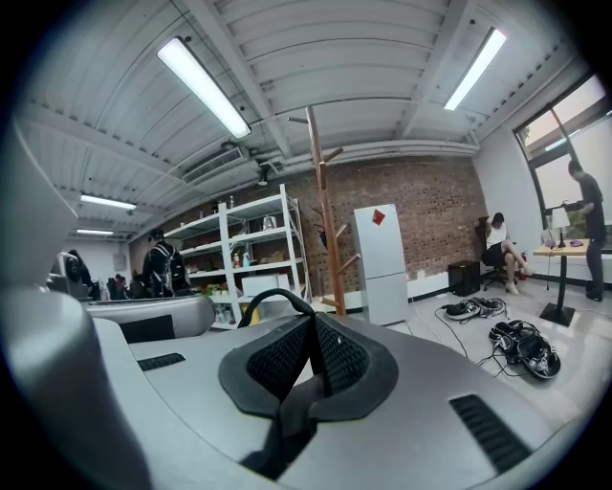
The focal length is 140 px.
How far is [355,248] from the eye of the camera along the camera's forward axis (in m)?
2.11

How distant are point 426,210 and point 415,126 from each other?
1.39 m

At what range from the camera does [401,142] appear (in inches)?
65.12

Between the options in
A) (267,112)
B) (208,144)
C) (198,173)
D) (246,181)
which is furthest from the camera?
(246,181)

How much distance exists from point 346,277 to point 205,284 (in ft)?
8.95

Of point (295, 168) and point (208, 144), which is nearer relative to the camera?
point (208, 144)

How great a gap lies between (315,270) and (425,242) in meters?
1.84

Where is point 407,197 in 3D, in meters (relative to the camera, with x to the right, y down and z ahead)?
(1.543, -0.760, 2.027)

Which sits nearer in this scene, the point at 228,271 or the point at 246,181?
the point at 228,271

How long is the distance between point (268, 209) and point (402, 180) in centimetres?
218.6

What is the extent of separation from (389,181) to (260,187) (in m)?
2.20

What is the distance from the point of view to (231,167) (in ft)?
6.13

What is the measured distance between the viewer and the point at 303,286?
204.7 cm

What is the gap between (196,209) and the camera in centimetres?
261.6

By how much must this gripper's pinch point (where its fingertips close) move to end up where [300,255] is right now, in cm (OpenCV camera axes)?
(-17.3, 11.2, 216.3)

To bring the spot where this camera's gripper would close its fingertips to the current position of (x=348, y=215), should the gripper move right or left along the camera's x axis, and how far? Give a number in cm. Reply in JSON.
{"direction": "right", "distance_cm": 57.1}

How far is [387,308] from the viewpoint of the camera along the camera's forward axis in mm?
1514

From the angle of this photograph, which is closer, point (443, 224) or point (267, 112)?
point (267, 112)

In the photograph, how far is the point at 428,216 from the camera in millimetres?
1969

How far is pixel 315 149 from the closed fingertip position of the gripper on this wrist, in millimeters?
517

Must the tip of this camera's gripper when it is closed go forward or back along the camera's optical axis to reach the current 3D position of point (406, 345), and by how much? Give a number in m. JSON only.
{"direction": "back", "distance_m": 0.026}

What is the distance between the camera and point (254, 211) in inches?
79.91

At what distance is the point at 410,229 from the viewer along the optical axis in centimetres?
202.1

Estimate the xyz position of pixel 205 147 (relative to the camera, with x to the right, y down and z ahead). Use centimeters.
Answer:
(-135.4, -122.4, 137.6)

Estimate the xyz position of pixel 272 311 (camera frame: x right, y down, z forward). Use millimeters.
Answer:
(-659, 1099, 2203)

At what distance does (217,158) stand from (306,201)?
4.919 ft

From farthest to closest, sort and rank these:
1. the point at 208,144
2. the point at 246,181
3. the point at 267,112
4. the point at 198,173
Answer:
1. the point at 246,181
2. the point at 198,173
3. the point at 208,144
4. the point at 267,112
